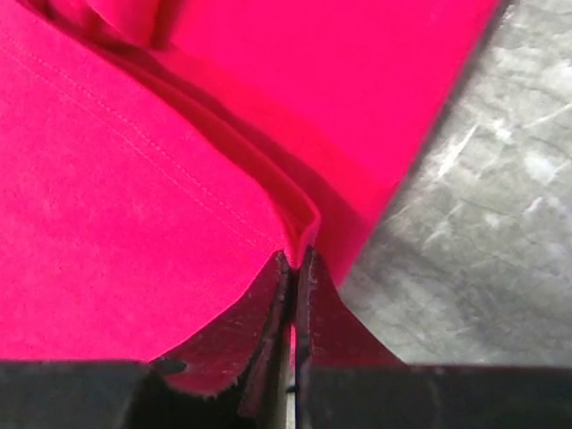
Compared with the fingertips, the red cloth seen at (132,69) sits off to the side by 5.5 centimeters to the left.
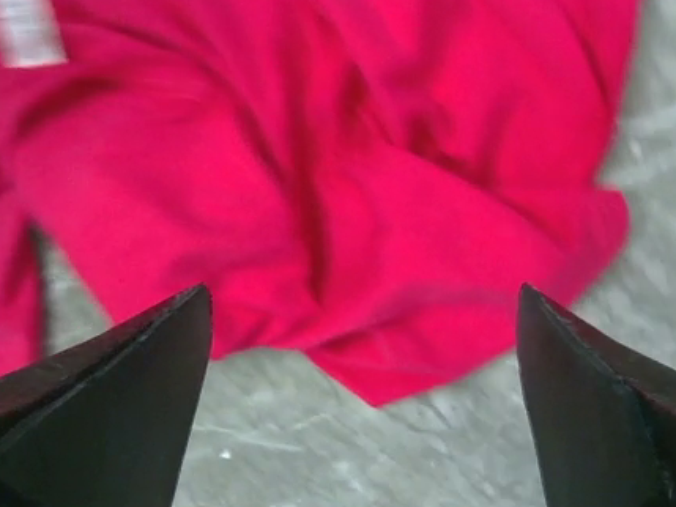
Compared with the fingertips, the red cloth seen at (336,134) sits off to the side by 2.2 centimeters to the left.
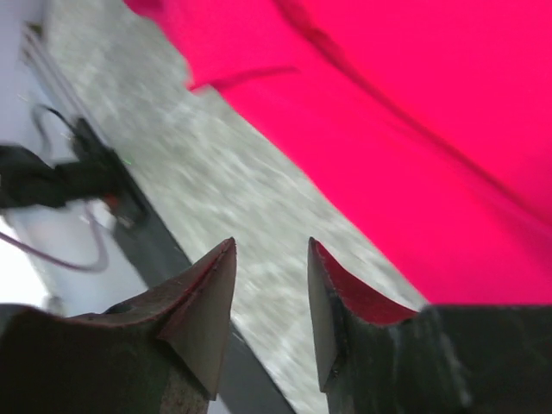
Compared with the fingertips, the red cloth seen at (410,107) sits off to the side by 9.4 centimeters to the right.
